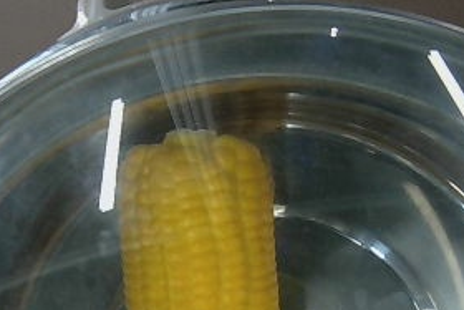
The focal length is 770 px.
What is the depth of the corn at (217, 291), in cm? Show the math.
True size ≈ 4.8 cm
Opposite edges: (126, 297), (278, 288)
Size in the image = √((278 − 126)² + (297 − 288)²) = 152 px
Depth = focal length × true size ÷ size in the image = 770 × 4.8 ÷ 152 = 24.3 cm
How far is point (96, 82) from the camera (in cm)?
19.3
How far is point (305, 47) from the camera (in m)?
0.183
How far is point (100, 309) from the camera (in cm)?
26.3
